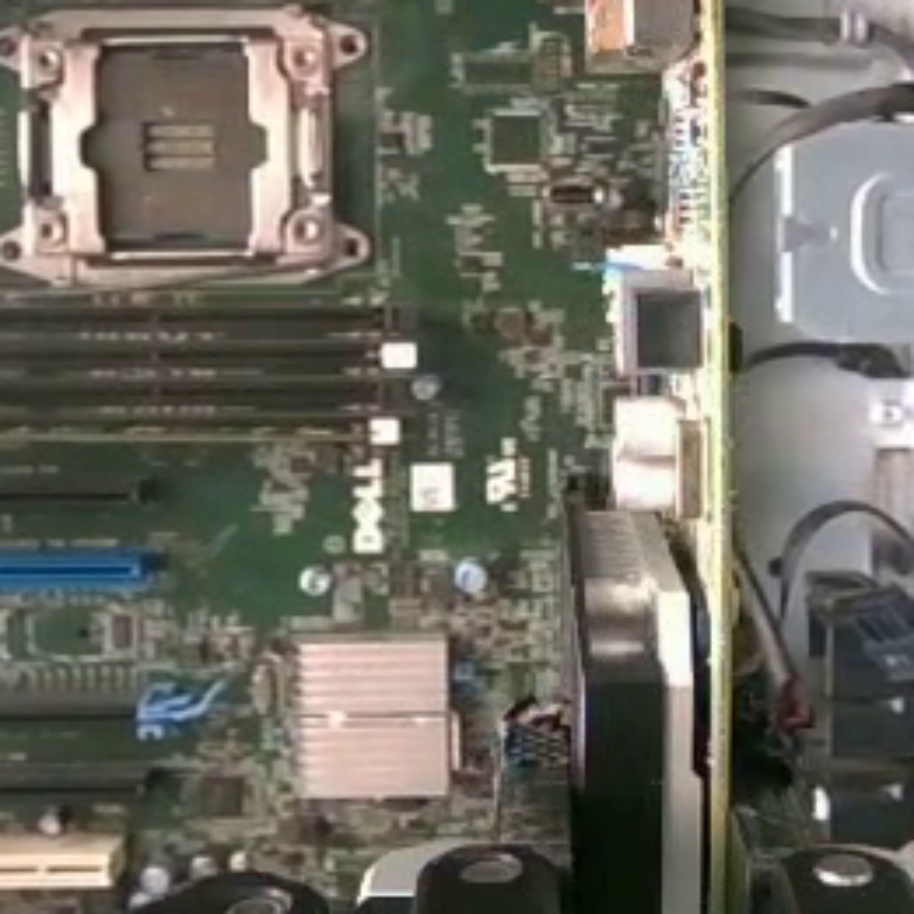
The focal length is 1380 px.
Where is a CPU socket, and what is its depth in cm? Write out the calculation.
Pixel: (176, 127)
Opposite edges: (19, 148), (330, 148)
Span in pixels = 330 - 19 = 311 px
Physical span ≈ 8.4 cm
Depth = focal length × physical span / span in pixels = 1380 × 8.4 / 311 = 37.3 cm
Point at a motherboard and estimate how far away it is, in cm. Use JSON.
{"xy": [145, 194], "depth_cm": 37.7}
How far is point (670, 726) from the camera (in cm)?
12.1
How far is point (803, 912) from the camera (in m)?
0.10
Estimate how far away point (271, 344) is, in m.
0.38
